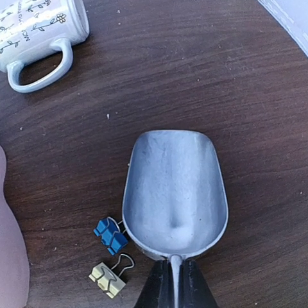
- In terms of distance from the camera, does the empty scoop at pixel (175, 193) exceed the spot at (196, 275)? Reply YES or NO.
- YES
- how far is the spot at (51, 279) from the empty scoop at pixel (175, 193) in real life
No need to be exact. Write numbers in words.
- one hundred thirty-four millimetres
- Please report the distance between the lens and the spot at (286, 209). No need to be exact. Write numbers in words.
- one hundred fifty-one millimetres
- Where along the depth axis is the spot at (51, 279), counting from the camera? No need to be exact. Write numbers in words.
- one hundred fifty-three millimetres
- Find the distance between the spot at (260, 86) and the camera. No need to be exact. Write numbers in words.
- one hundred ninety-seven millimetres
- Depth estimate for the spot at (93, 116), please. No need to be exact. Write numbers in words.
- two hundred five millimetres
